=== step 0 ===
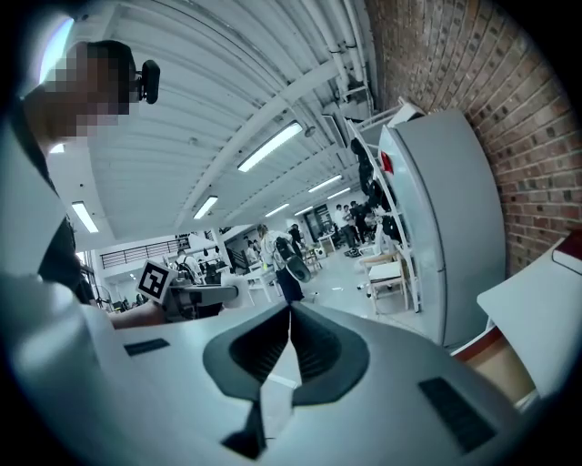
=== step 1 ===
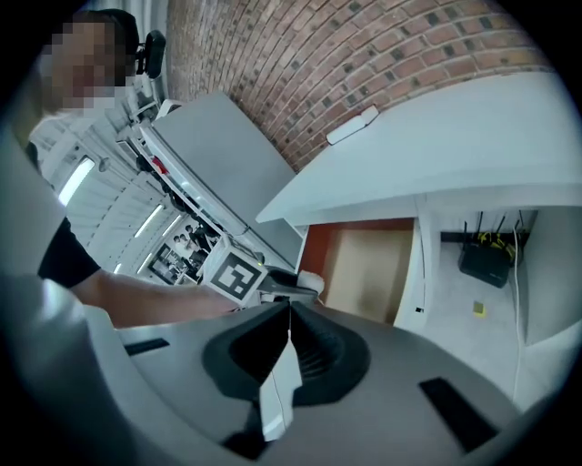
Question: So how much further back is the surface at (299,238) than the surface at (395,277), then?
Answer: Around 0.66 meters

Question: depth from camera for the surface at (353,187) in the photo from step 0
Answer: Around 4.38 meters

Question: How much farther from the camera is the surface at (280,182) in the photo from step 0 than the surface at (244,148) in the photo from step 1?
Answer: 2.98 meters

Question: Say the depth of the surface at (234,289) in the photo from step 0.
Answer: Around 0.24 meters

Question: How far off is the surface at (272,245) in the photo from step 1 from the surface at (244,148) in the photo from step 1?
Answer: Around 0.60 meters

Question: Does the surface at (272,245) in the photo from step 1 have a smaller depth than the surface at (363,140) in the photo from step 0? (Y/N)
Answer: Y

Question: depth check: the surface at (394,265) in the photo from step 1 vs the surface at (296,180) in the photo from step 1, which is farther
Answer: The surface at (296,180) in the photo from step 1

